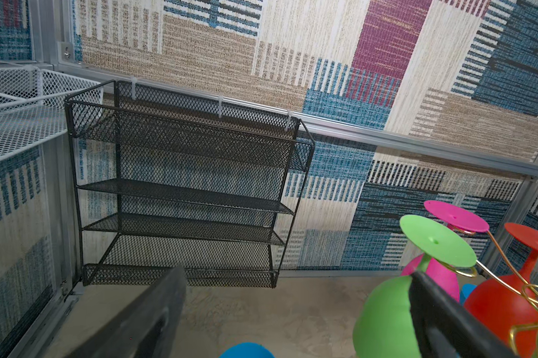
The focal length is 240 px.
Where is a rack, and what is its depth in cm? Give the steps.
Location: (193, 193)
Edges: (187, 281), (190, 95)
Span in the image = √((190 − 187)² + (281 − 95)²) = 186 px
Actual span ≈ 34.8 cm
Depth = focal length × actual span / span in the image = 240 × 34.8 / 186 = 44.9 cm
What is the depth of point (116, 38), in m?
0.400
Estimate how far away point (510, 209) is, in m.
0.786
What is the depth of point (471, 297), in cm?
34.9
